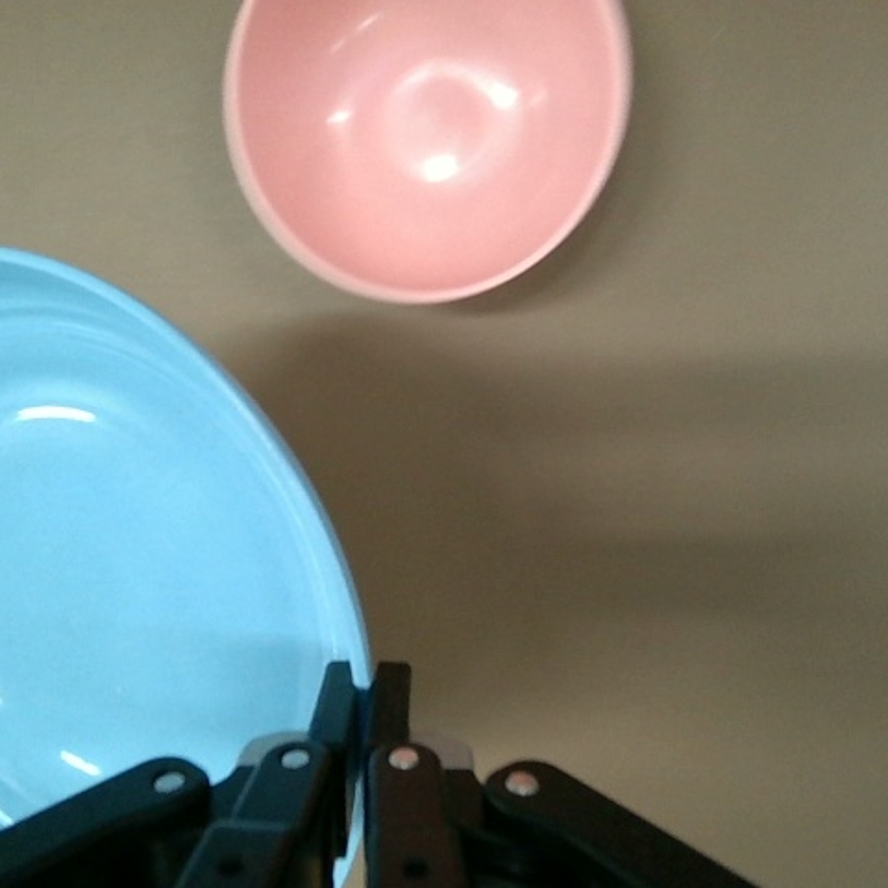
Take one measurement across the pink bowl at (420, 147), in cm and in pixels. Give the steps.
Actual size: about 13.3 cm
Edge pixels: (230, 151), (615, 151)
Apparent size = 615 - 230 = 385 px
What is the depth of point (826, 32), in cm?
26.6
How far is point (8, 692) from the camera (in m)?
0.184
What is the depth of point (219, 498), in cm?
16.4
